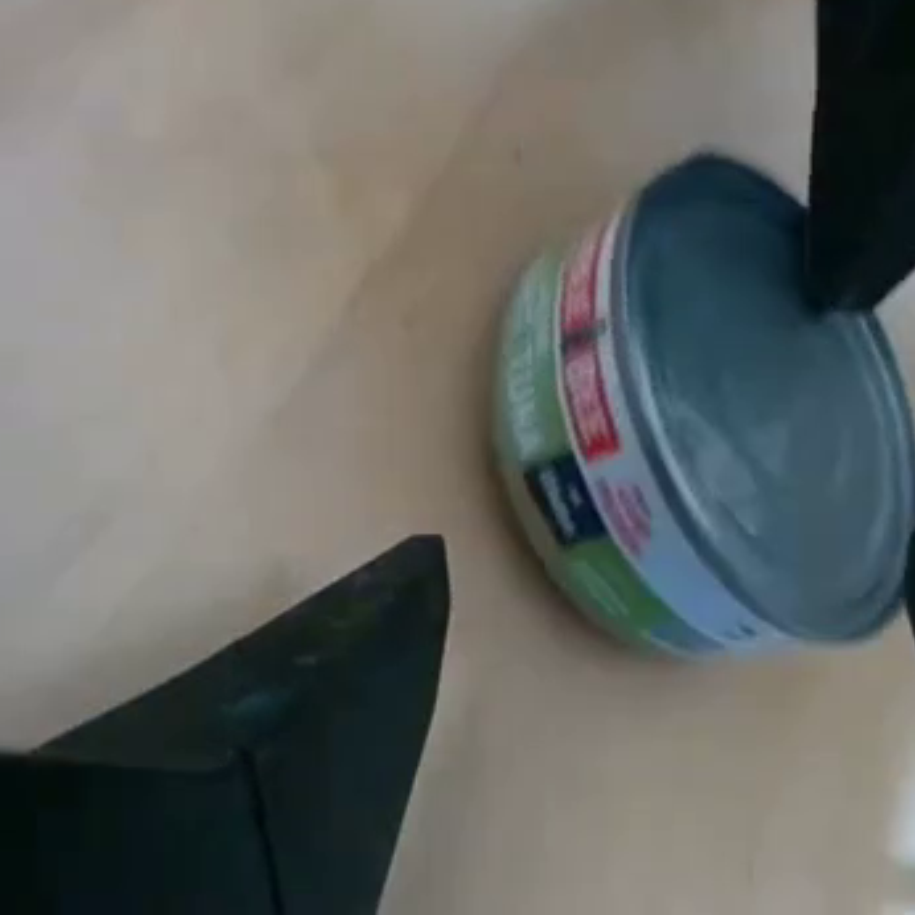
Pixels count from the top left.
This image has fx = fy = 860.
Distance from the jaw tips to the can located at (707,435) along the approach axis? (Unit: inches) ~1.1 in
